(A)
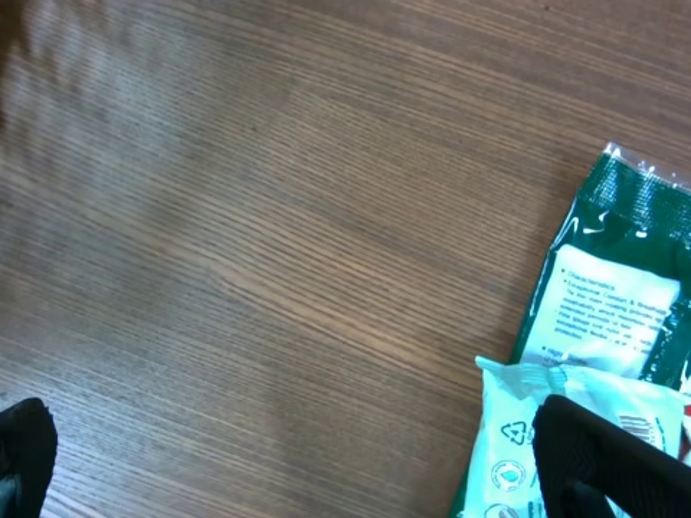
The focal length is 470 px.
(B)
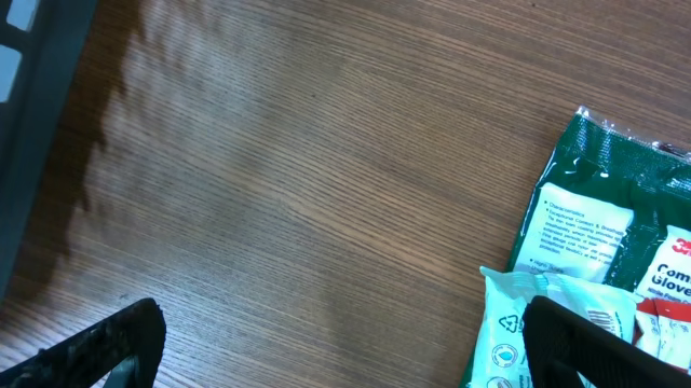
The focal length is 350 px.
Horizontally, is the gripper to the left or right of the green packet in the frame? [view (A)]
Left
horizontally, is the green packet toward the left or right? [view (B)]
Right
